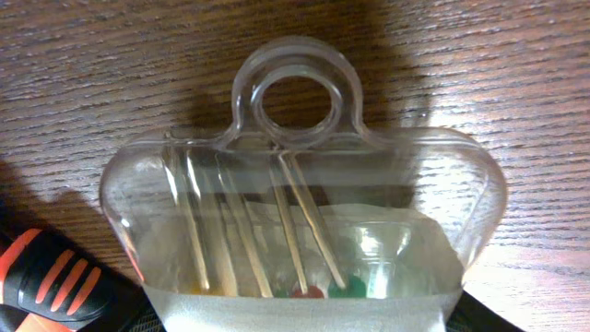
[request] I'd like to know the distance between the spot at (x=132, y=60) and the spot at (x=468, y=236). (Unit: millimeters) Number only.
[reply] 100
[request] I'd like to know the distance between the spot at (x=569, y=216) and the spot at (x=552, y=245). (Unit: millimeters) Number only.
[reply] 13
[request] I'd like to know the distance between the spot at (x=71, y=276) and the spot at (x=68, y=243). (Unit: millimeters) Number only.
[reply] 11
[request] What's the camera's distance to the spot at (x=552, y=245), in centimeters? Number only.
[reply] 9.1
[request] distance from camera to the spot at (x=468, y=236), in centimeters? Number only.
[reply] 8.9
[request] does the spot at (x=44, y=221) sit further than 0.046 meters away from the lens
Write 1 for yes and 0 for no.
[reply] 1
